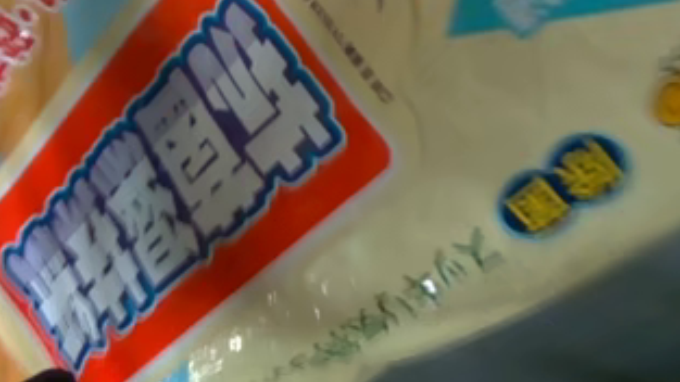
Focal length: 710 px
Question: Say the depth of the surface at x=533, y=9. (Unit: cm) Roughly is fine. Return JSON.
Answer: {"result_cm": 9}

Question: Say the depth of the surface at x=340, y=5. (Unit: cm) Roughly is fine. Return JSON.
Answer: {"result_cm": 10}

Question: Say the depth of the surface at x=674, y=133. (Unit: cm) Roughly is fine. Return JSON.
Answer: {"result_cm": 10}

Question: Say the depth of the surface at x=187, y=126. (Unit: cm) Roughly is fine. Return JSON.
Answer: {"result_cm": 12}

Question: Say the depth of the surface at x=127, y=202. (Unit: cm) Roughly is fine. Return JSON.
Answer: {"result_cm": 13}

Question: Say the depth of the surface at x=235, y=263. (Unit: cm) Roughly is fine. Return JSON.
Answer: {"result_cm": 13}

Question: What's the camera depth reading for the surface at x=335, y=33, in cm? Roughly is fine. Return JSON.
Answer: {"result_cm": 10}

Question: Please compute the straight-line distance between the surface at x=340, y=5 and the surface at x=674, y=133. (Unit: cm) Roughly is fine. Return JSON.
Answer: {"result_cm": 5}

